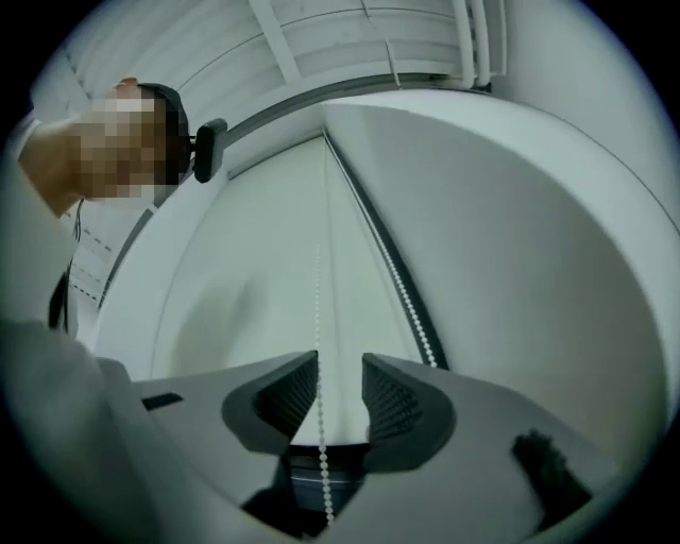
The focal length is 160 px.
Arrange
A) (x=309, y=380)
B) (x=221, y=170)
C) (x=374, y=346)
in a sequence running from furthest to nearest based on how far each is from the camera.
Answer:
(x=221, y=170)
(x=374, y=346)
(x=309, y=380)

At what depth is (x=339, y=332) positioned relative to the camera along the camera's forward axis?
23.0cm

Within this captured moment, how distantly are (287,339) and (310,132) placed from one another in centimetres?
119.1

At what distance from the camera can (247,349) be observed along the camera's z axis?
0.806 ft

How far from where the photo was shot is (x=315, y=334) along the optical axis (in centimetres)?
23.6

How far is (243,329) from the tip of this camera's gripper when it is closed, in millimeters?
247

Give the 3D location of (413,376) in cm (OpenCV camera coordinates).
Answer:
(3.4, 4.9, 6.3)

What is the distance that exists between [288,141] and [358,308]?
1.16 meters

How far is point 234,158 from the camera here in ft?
2.80

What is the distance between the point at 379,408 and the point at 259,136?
133.8 centimetres

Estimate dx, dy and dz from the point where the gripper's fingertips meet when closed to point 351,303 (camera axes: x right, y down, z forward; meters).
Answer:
(0.023, -0.003, 0.144)

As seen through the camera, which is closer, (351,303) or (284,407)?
(284,407)

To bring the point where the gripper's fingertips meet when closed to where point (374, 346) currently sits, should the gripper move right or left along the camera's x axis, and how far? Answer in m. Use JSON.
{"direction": "right", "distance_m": 0.053}

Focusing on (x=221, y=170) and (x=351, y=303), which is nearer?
(x=351, y=303)

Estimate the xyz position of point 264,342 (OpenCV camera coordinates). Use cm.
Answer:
(-13.2, 12.2, 24.6)

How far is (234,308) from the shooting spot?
0.30 metres

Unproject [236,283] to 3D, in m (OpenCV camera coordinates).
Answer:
(-0.247, 0.027, 0.338)

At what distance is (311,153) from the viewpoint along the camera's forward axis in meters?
0.70

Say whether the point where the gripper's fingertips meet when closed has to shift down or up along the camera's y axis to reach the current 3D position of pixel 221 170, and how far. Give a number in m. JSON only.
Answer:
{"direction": "up", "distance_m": 0.760}

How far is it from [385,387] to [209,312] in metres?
0.41

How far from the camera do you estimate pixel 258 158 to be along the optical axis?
0.88m

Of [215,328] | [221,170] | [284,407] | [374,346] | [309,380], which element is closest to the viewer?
[284,407]

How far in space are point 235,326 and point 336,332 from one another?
0.21 meters

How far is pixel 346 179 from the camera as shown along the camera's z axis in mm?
461

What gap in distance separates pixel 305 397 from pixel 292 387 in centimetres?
2.4

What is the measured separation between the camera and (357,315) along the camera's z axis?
238mm

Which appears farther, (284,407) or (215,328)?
(215,328)
